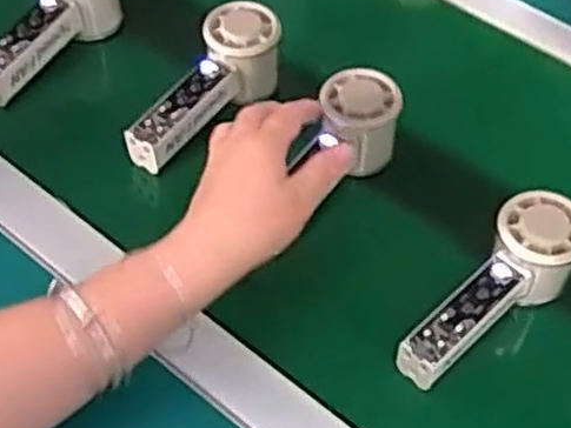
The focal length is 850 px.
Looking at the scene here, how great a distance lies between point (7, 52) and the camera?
0.660m

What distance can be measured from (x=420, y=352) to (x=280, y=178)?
0.132 metres

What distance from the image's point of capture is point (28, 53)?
2.172 ft

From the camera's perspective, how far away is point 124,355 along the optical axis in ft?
1.509

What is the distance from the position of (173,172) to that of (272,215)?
0.195m

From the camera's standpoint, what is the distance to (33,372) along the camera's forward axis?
430 mm

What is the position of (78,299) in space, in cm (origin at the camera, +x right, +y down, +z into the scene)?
(-10.9, 4.5, 44.9)

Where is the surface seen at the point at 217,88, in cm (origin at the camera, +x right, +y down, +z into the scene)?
(-5.0, -9.2, 64.3)

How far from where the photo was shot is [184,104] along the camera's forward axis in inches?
24.75

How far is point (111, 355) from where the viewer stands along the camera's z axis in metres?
0.451

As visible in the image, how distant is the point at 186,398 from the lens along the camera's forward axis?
0.492 metres

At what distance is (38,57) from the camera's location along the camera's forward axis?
67.0 cm

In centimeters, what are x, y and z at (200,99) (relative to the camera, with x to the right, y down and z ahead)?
(-6.1, -8.2, 62.7)

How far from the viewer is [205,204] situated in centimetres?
49.2

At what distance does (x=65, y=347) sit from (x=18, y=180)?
0.674 feet

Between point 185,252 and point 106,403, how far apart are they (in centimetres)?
10.1
